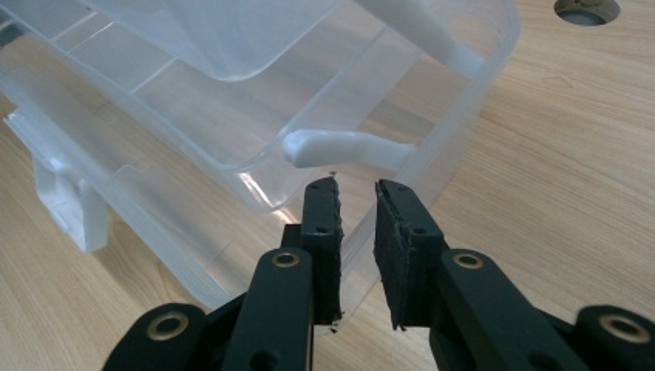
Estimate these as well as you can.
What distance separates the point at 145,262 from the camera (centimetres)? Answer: ~22.9 centimetres
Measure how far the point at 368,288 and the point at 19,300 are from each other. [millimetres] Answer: ~236 millimetres
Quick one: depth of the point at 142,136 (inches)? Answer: ~11.5 inches
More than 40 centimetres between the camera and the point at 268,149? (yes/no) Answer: no
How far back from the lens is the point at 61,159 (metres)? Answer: ~0.155 metres
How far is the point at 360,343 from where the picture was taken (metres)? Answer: ~0.183 metres
